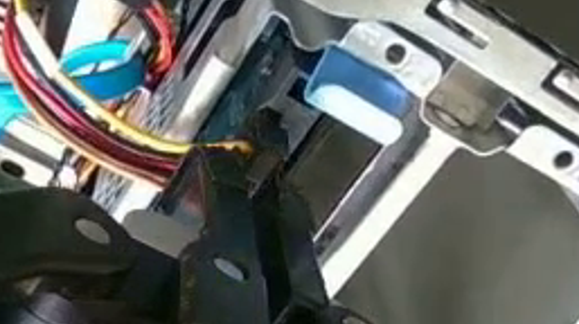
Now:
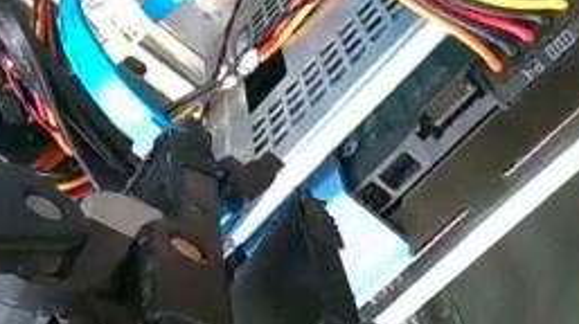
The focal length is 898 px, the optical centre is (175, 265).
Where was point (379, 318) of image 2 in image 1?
out of view
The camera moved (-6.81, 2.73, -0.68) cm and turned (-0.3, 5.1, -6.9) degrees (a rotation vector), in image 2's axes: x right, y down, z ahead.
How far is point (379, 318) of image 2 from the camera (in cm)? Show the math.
Match in image 1: out of view, so can't triangulate
Estimated depth ≈ 20.1 cm
